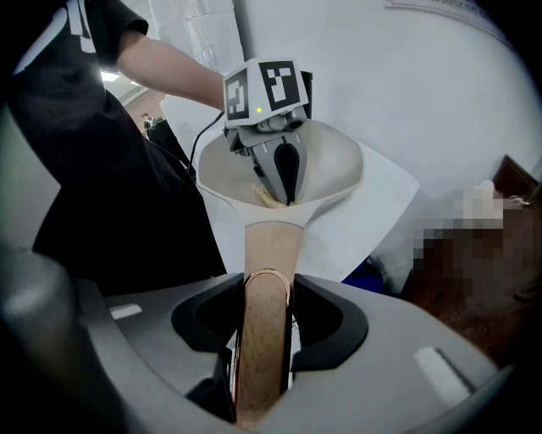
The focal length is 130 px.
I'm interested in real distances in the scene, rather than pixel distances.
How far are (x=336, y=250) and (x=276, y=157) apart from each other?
15.0 centimetres

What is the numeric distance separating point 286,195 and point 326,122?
379 mm

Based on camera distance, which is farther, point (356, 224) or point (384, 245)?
point (384, 245)

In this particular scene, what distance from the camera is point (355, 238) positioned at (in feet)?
0.523

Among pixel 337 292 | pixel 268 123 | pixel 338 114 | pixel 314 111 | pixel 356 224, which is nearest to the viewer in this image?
pixel 337 292

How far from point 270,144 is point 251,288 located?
162mm

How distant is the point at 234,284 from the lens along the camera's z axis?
74 millimetres

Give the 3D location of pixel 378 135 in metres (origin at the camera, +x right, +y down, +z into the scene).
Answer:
(0.279, -0.204, 0.244)

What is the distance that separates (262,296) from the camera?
0.248ft

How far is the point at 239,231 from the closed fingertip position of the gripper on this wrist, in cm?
10.2

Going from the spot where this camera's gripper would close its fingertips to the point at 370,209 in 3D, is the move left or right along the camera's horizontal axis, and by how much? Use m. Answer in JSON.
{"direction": "right", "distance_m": 0.169}

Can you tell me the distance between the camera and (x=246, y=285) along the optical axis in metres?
0.080

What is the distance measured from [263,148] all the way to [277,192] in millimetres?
64

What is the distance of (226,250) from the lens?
186 mm

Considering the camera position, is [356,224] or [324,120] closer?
[356,224]

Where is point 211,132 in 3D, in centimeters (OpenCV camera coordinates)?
(-28.1, -37.7, 50.6)

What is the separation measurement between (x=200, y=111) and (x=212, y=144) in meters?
0.452

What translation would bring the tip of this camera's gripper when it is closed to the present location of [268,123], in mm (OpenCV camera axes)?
(4, -159, 26)

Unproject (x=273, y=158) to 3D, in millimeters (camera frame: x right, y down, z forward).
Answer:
(2, -73, 163)

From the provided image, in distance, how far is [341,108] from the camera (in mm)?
287

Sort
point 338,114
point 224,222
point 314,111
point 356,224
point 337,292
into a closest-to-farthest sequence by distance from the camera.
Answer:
point 337,292
point 356,224
point 224,222
point 338,114
point 314,111

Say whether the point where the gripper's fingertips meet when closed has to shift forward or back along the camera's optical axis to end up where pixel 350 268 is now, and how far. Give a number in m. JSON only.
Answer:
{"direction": "forward", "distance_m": 0.034}

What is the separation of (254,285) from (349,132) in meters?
0.458

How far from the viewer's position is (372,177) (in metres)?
0.217

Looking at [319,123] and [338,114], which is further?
[338,114]

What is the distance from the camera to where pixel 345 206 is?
0.190 meters

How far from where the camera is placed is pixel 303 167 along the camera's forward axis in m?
0.204
